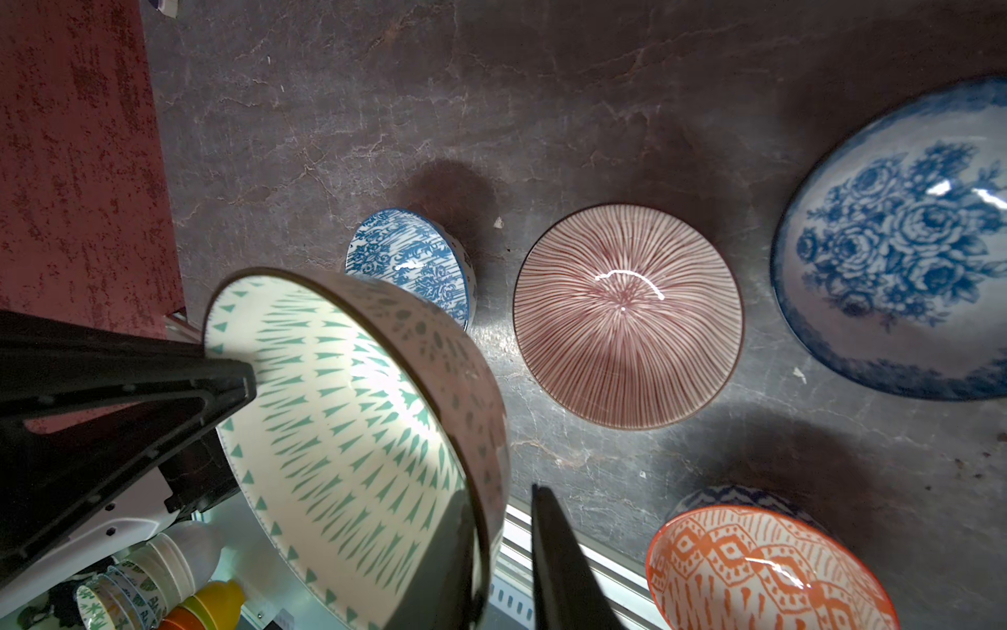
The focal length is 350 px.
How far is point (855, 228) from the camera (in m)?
0.18
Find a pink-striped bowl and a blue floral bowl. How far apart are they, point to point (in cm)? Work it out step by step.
Pink-striped bowl: at (627, 300), depth: about 22.5 cm
Blue floral bowl: at (889, 248), depth: about 18.1 cm
Difference in the image plane: about 12.1 cm
Depth difference = 22.5 - 18.1 = 4.4 cm
Total distance = sqrt(difference in the image plane^2 + depth difference^2) = sqrt(12.1^2 + 4.4^2) = 12.9 cm
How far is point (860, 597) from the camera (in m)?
0.19
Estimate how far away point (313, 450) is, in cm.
14.9
